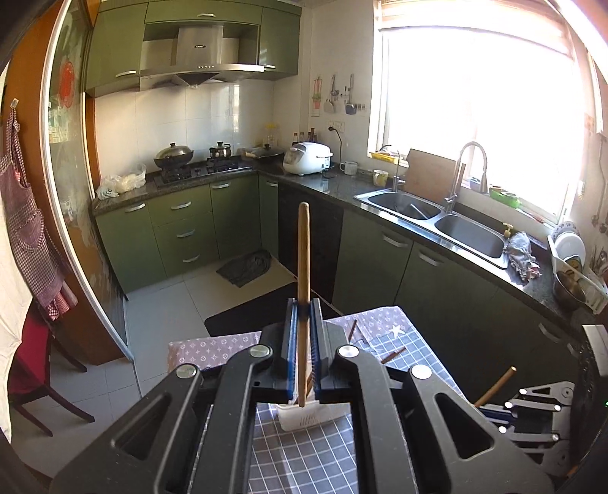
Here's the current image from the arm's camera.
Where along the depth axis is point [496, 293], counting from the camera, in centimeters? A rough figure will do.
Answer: 62
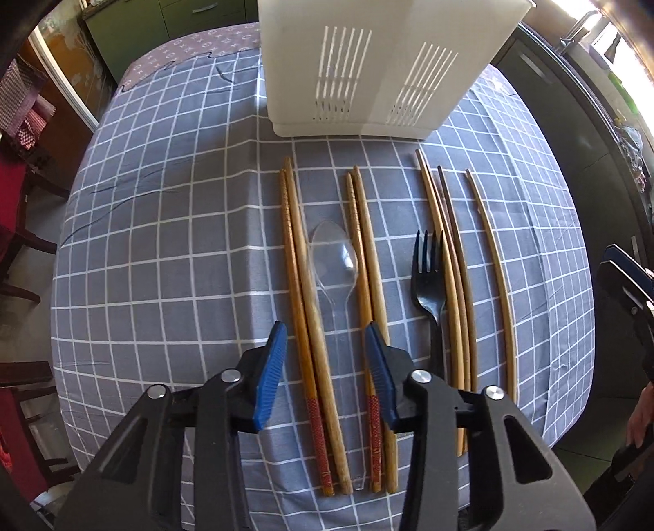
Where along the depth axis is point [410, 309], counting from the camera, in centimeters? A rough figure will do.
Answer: 15
